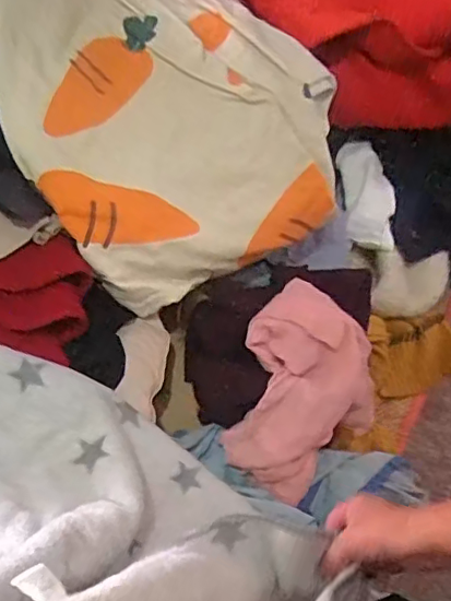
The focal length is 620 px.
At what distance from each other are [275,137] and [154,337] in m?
0.30

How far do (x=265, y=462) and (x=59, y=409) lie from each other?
0.26 metres

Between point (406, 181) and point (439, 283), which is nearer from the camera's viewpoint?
point (439, 283)

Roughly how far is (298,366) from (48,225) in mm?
348

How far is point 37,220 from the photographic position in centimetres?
75.3

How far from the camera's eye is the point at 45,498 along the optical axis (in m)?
0.57

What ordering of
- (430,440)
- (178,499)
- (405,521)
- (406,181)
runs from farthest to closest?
(430,440)
(406,181)
(178,499)
(405,521)

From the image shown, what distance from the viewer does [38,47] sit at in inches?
31.99

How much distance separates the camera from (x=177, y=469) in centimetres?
69.4

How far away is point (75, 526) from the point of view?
0.49 metres

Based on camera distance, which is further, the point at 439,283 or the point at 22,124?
the point at 439,283

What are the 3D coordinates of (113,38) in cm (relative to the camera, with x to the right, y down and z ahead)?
(-15.0, -34.1, 87.1)

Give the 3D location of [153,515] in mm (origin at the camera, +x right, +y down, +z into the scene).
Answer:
(-76, 228, 633)

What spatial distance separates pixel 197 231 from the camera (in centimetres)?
79.4

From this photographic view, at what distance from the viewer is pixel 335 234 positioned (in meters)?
1.01

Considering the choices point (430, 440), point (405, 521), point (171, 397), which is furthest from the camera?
point (430, 440)

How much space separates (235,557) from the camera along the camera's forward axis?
530 mm

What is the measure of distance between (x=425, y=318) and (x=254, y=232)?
37.2cm

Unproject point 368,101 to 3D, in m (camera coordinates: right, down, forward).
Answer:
(0.225, -0.309, 1.053)

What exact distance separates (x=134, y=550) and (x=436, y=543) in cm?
28.9

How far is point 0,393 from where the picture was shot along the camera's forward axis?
0.65 metres

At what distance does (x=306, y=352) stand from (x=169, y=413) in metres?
0.22
